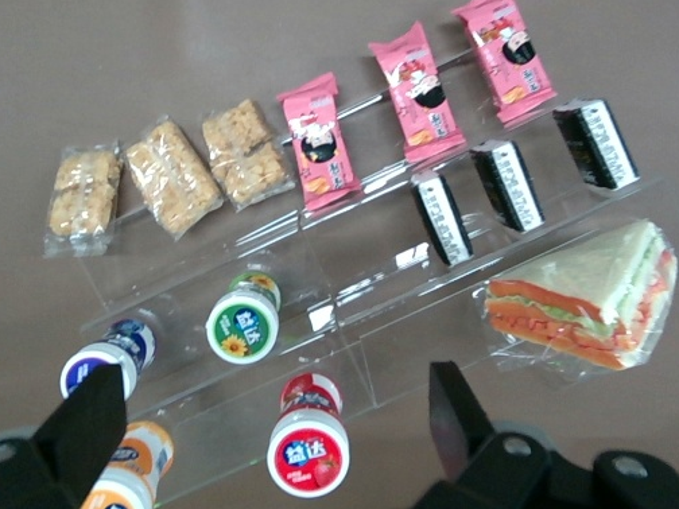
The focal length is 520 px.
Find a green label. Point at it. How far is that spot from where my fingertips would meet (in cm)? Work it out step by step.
Where the fingertips would meet: at (281, 367), depth ~ 15.5 cm
Green label: at (241, 326), depth ~ 40.8 cm
Ahead = object depth - fingertip depth = 40.8 - 15.5 = 25.3 cm
Right of the fingertips ~ -4.7 cm
Down from the fingertips ~ 5.5 cm
Total distance = sqrt(ahead**2 + right**2 + down**2) = sqrt(25.3**2 + (-4.7)**2 + 5.5**2) = 26.3 cm
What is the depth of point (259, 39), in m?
0.553
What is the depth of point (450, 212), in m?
0.419
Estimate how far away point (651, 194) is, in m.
0.557
